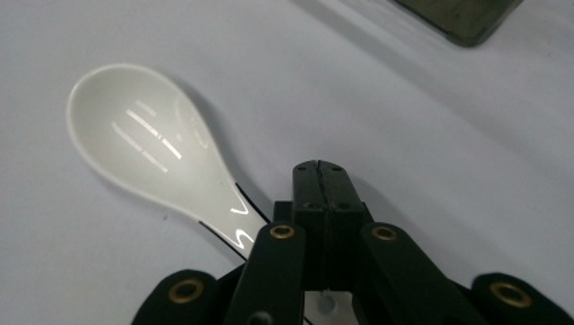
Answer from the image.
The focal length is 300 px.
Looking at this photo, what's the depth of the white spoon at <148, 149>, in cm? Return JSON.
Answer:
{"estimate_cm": 9.7}
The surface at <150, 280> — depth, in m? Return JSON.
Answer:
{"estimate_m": 0.105}
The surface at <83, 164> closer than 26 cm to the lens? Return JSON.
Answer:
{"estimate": true}
